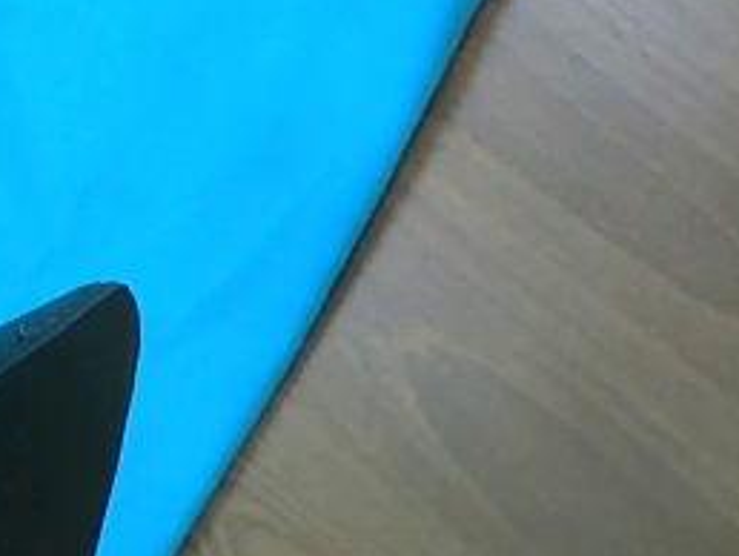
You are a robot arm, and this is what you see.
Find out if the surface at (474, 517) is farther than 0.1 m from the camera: Yep
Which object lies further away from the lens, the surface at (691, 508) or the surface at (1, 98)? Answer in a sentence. The surface at (1, 98), it's more distant.
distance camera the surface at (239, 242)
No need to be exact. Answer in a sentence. It's 0.31 m away.
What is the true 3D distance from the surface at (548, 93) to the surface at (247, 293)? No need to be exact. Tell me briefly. 0.10 m
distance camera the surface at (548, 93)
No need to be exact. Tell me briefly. Close to 0.28 m.
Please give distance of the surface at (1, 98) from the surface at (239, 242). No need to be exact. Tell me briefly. ~0.10 m
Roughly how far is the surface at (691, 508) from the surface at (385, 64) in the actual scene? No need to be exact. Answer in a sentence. That's roughly 0.13 m.
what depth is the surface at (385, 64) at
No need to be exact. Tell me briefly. Maybe 0.29 m.
